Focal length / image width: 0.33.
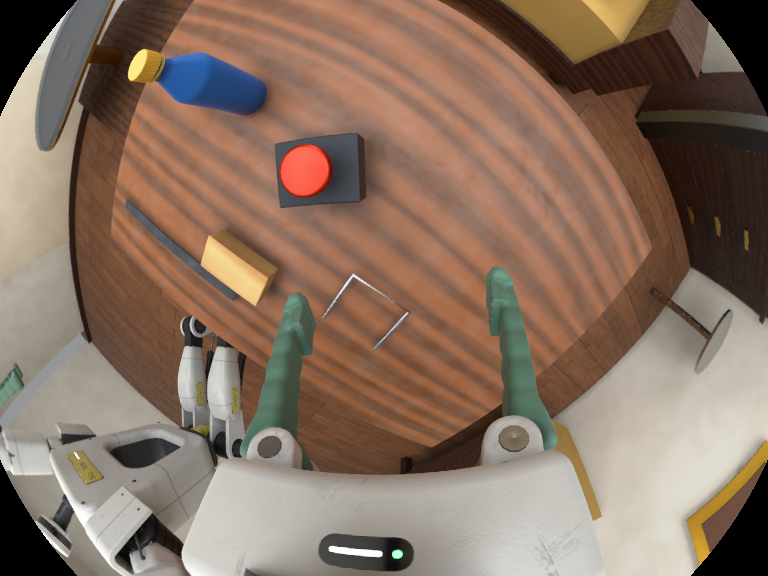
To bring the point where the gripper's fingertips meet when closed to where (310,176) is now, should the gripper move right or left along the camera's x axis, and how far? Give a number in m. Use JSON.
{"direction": "left", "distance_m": 0.081}

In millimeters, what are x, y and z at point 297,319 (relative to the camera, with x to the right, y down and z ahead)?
(-52, 19, 147)

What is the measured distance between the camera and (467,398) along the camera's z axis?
1.541ft

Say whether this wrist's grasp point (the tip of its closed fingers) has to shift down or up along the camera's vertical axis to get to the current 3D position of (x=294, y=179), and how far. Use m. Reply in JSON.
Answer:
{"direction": "up", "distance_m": 0.116}

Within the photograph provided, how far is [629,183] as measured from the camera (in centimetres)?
85.6

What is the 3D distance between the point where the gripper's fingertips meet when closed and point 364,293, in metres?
0.20

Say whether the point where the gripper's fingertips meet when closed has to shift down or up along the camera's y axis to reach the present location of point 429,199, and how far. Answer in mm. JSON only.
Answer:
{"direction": "up", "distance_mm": 123}

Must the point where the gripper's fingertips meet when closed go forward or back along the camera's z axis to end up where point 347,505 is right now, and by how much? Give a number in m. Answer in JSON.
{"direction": "back", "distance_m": 0.136}

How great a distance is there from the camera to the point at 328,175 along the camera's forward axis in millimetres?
224

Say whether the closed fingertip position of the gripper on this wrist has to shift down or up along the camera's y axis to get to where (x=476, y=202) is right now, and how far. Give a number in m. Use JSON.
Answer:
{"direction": "up", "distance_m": 0.121}

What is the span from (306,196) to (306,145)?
52 millimetres

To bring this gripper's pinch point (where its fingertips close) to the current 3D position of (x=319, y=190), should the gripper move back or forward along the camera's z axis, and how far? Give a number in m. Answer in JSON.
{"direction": "forward", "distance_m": 0.054}

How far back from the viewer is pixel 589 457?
1153mm

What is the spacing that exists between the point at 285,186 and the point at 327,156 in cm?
5.2

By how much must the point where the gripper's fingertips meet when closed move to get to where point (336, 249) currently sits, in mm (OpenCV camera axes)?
(-76, -62, 173)

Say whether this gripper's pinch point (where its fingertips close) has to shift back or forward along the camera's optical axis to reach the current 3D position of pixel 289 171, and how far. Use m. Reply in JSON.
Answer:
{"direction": "forward", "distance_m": 0.045}

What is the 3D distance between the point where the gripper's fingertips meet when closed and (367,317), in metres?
0.23

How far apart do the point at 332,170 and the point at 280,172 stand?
0.176ft

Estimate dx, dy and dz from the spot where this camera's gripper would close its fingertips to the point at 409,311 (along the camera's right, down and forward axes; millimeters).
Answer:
(30, 28, 209)

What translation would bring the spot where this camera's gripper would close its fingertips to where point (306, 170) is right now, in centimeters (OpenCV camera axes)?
(-8.5, -12.3, 4.5)
